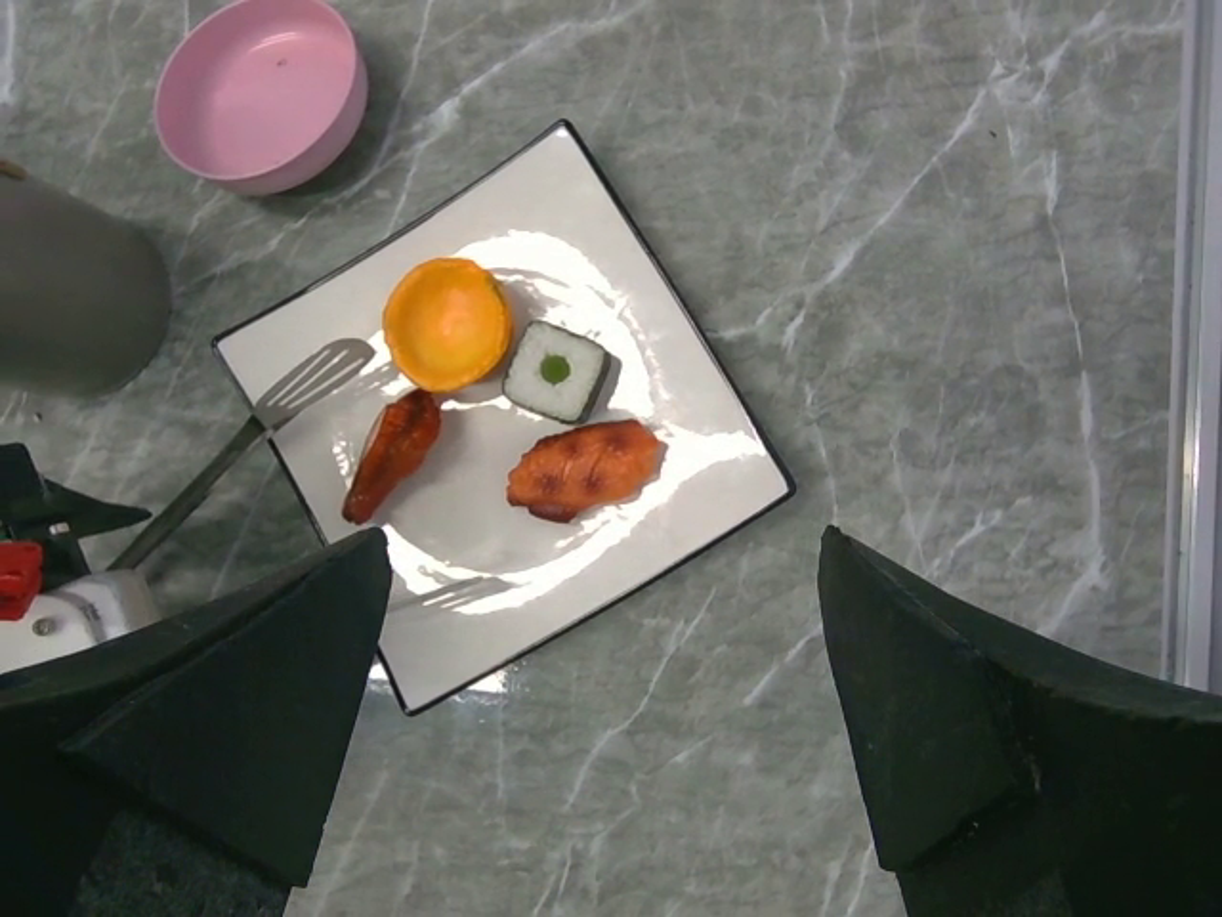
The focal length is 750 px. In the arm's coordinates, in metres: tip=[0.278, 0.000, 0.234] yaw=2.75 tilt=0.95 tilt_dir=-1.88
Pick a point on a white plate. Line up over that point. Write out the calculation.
White plate: at (541, 220)
Spot straight below the gripper: (671, 525)
Offset right in the image ≈ -0.063 m
Offset up in the image ≈ 0.150 m
Image right, in the arm's axes = (cos(yaw), sin(yaw)) = (cos(2.75), sin(2.75)) = (-0.924, 0.382)
Image up, in the arm's axes = (-sin(yaw), cos(yaw)) = (-0.382, -0.924)
Move = offset right * image right + offset up * image up = -0.063 * (-0.924, 0.382) + 0.150 * (-0.382, -0.924) = (0.001, -0.163) m
Goal = tip + move = (0.278, 0.000) + (0.001, -0.163) = (0.279, -0.163) m
Distance to move = sqrt(0.001^2 + (-0.163)^2) = 0.163 m
Lined up before the move (within 0.02 m)? 0.163 >= 0.02, so no
